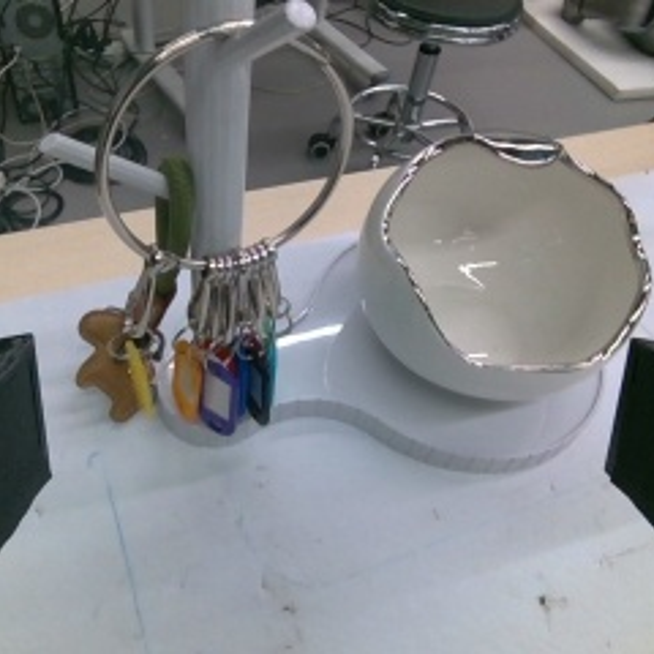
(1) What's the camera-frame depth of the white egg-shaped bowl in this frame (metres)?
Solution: approx. 0.334 m
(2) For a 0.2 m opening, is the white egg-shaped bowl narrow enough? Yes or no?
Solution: yes
